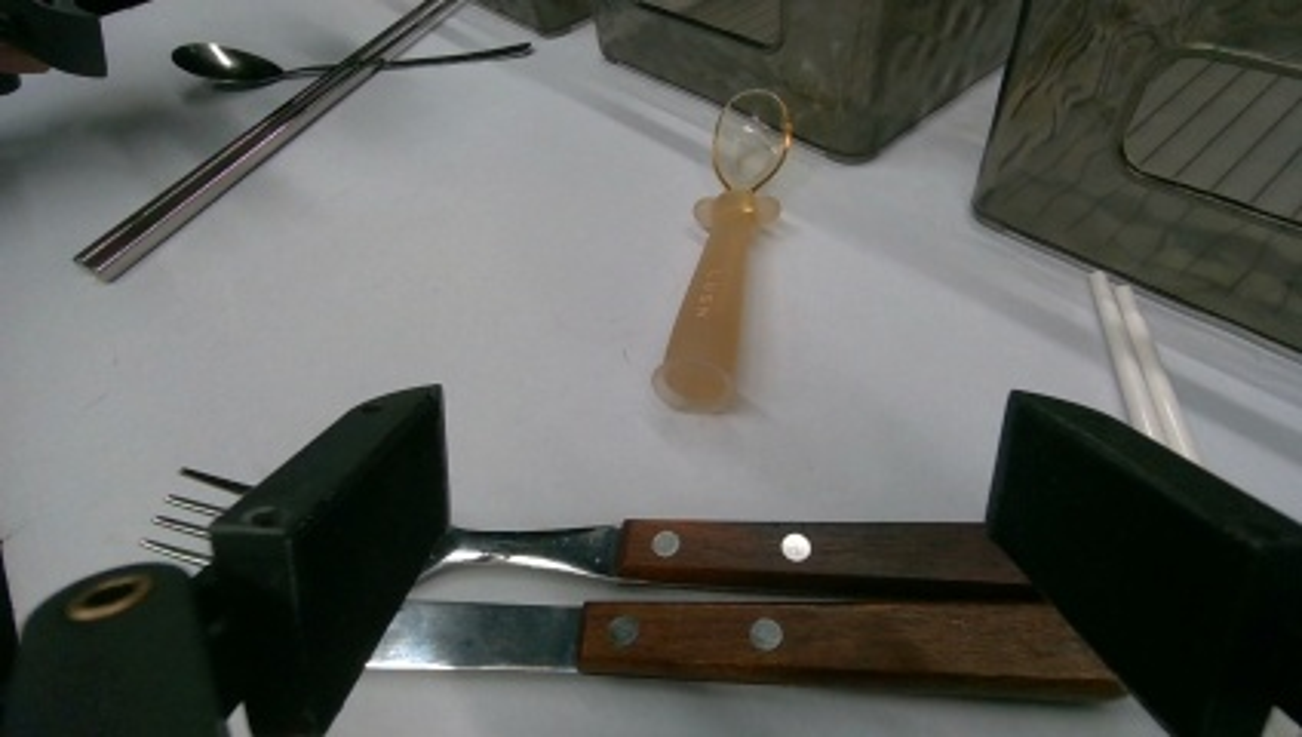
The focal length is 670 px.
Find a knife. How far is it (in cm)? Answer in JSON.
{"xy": [956, 649], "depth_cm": 11.9}
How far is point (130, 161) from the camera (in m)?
0.31
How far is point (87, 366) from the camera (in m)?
0.22
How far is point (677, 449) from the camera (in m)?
0.16
